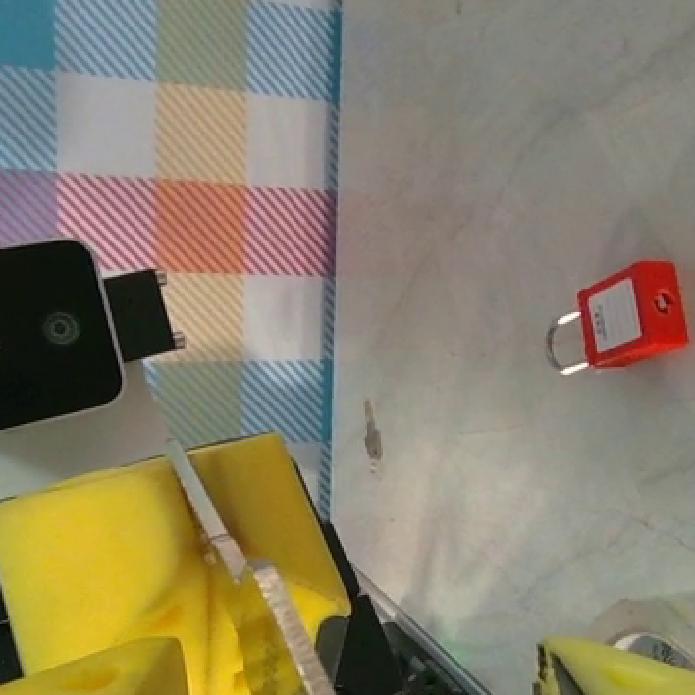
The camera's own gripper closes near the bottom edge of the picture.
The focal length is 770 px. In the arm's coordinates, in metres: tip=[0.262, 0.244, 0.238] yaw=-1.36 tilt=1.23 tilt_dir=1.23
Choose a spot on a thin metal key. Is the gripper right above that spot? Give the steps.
Thin metal key: pixel (291, 688)
Going straight down, the gripper lands at: (358, 676)
Error right in the image ≈ 0.000 m
Error up in the image ≈ 0.000 m
Image right, in the arm's axes = (cos(yaw), sin(yaw)) = (cos(-1.36), sin(-1.36)) = (0.209, -0.978)
Image up, in the arm's axes = (-sin(yaw), cos(yaw)) = (0.978, 0.209)
Move = error right × image right + error up × image up = 0.000 × (0.209, -0.978) + 0.000 × (0.978, 0.209) = (0.000, 0.000) m
Goal = tip + move = (0.262, 0.244) + (0.000, 0.000) = (0.262, 0.244) m
Length of the move = √(0.000² + 0.000²) = 0.000 m
Lined up (within 0.02 m)? 0.000 < 0.02, so yes
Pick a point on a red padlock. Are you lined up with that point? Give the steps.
Red padlock: pixel (633, 313)
Going straight down, the gripper lands at: (358, 676)
Error right in the image ≈ -0.177 m, ignoring height (the point only appears right of the landing spot because of the viewpoint)
Error up in the image ≈ 0.081 m
Image right, in the arm's axes = (cos(yaw), sin(yaw)) = (cos(-1.36), sin(-1.36)) = (0.209, -0.978)
Image up, in the arm's axes = (-sin(yaw), cos(yaw)) = (0.978, 0.209)
Move = error right × image right + error up × image up = -0.177 × (0.209, -0.978) + 0.081 × (0.978, 0.209) = (0.042, 0.190) m
Goal = tip + move = (0.262, 0.244) + (0.042, 0.190) = (0.304, 0.434) m
Length of the move = √(0.042² + 0.190²) = 0.195 m
Lined up (within 0.02 m)? 0.195 ≥ 0.02, so no
